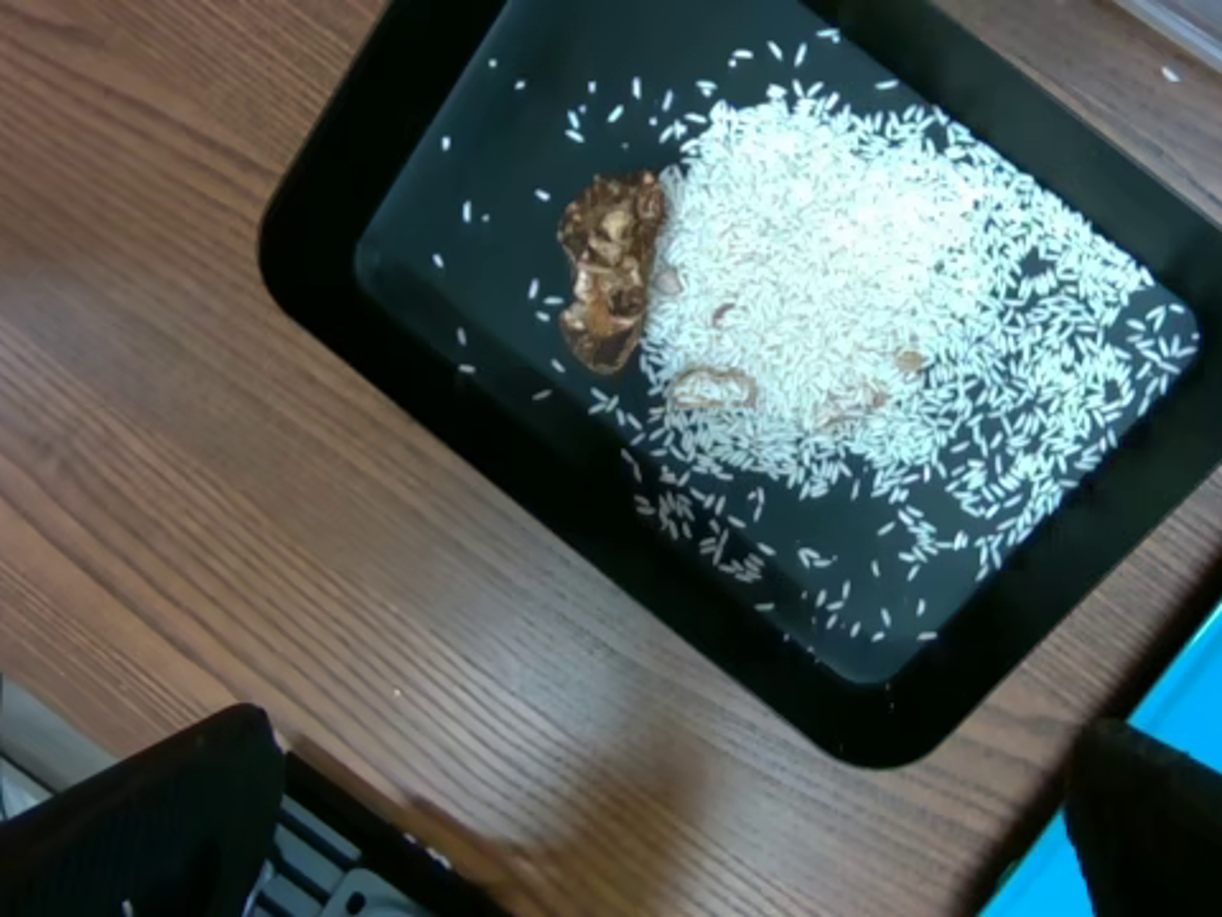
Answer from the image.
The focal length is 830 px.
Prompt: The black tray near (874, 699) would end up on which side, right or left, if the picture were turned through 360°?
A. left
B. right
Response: B. right

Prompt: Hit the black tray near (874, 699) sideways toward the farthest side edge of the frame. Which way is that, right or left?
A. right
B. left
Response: B. left

